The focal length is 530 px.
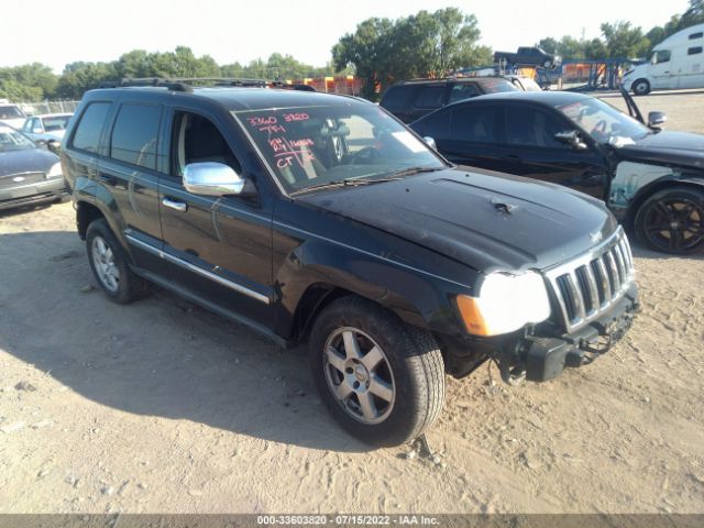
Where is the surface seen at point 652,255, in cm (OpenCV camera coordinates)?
(313, -9, 554)

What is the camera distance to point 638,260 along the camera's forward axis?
542 cm

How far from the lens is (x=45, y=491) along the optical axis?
2736mm

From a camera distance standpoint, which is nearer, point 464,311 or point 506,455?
point 464,311

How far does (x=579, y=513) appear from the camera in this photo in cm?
246

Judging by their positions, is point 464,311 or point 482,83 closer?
point 464,311

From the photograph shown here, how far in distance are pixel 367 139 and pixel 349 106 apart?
362 mm

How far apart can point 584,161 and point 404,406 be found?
442 cm

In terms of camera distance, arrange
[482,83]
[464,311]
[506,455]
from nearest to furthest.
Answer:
[464,311] → [506,455] → [482,83]

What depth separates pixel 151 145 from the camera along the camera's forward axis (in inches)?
160

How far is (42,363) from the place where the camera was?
3.98 metres

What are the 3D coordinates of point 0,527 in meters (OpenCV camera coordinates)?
(-1.66, 1.24, 2.52)

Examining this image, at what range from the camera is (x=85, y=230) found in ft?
17.2

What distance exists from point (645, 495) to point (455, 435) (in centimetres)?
95

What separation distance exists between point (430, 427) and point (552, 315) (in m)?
0.94

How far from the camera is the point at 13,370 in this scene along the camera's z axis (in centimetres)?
390

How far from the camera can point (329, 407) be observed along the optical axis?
312 cm

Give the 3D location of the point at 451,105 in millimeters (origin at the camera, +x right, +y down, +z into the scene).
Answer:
(1355, -2164, 7258)

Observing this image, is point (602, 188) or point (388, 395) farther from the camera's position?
point (602, 188)

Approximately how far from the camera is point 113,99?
4637 mm

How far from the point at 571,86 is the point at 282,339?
4708 centimetres

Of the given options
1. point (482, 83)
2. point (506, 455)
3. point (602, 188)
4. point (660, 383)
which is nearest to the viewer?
point (506, 455)

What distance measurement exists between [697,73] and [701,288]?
1223 inches
